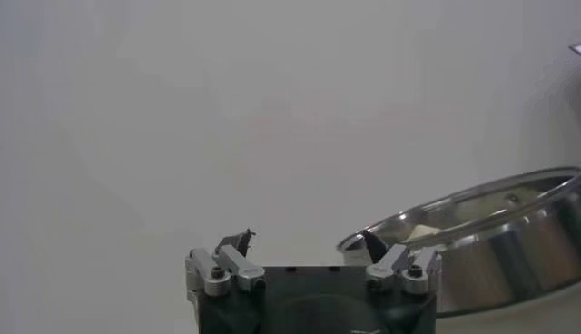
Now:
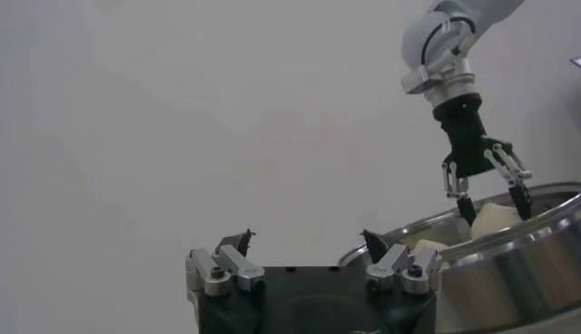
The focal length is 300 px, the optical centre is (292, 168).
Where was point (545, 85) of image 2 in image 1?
[544, 73]
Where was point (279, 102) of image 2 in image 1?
[278, 89]
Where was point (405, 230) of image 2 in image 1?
[403, 216]
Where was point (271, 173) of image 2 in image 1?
[271, 161]
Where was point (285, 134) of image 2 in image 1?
[284, 122]
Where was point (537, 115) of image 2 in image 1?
[536, 103]
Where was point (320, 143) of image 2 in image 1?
[319, 131]
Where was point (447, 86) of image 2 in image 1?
moved
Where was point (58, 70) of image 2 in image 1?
[55, 56]
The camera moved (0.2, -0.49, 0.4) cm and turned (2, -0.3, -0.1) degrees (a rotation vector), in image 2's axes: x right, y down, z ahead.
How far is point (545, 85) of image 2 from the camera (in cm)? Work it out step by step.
Match in image 1: (544, 73)
Lens distortion: small
With the camera's turn undone = (544, 73) rotated by (-2, 0.3, 0.1) degrees = (544, 84)
Shift in x = 544 - 545 = -1 px, too small to triangulate
Depth by eye ≈ 83.5 cm
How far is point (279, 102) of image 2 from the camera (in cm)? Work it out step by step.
Match in image 1: (278, 89)
Lens distortion: small
With the camera's turn undone = (278, 89) rotated by (-2, 0.3, 0.1) degrees = (280, 100)
Shift in y = 100 - 102 = -2 px, too small to triangulate
Depth by eye ≈ 70.8 cm
